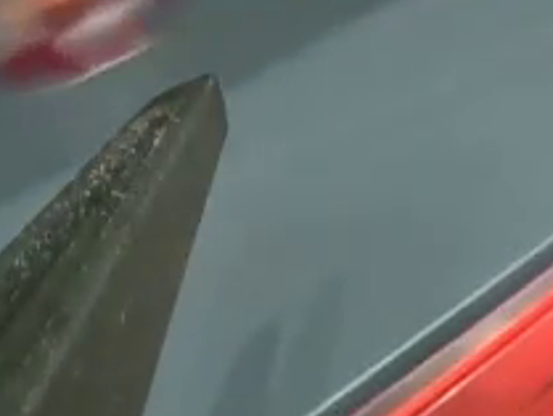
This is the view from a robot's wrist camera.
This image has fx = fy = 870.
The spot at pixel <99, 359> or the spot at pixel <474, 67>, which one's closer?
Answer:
spot at pixel <99, 359>
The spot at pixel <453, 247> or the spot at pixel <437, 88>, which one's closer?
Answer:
spot at pixel <453, 247>
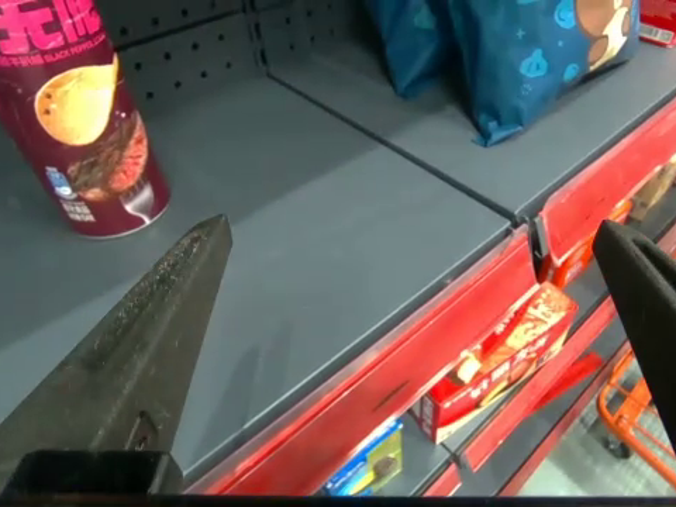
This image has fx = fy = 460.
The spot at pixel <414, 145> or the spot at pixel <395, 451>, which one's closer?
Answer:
spot at pixel <414, 145>
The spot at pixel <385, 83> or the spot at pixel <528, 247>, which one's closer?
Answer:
spot at pixel <528, 247>
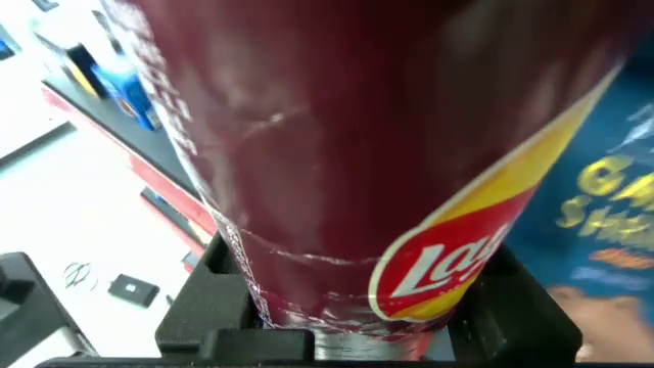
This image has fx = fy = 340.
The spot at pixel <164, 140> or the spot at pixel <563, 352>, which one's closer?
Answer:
spot at pixel <563, 352>
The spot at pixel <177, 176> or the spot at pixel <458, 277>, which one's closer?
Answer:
spot at pixel <458, 277>
